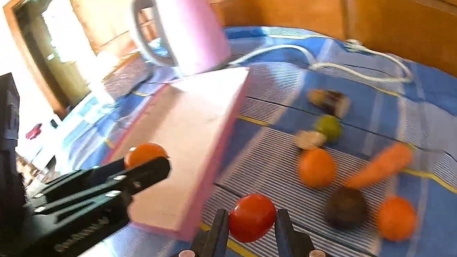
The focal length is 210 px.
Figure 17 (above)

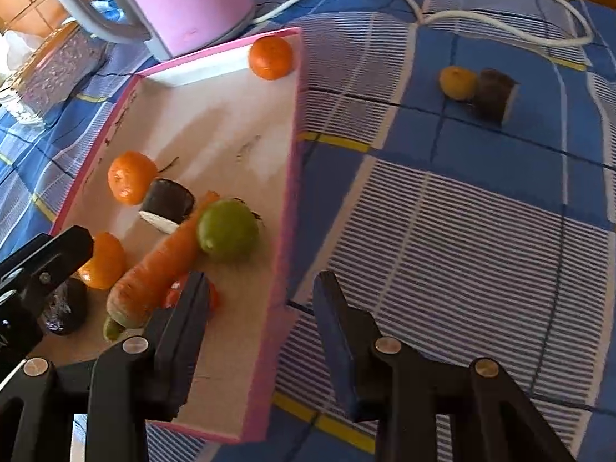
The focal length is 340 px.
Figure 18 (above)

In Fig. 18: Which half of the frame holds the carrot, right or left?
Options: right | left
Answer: left
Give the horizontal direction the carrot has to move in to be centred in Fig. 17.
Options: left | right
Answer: left
